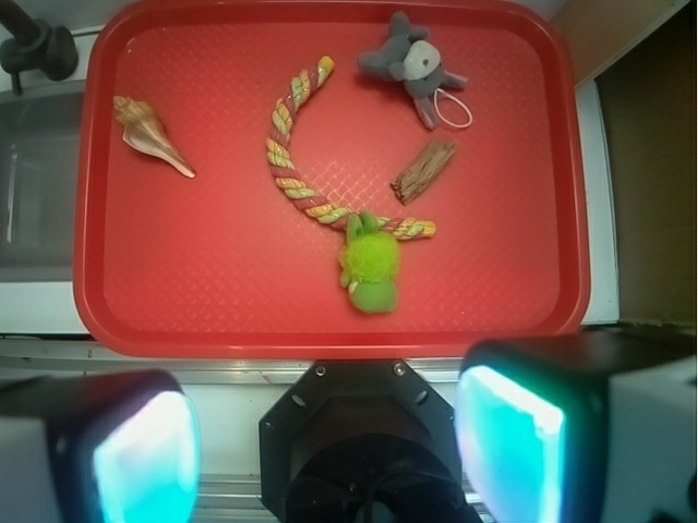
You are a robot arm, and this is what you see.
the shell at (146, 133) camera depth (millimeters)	265
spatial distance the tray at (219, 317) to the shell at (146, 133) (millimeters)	151
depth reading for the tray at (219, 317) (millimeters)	279
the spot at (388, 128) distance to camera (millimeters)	291
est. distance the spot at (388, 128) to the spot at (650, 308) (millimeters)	257
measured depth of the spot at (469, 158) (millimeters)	291
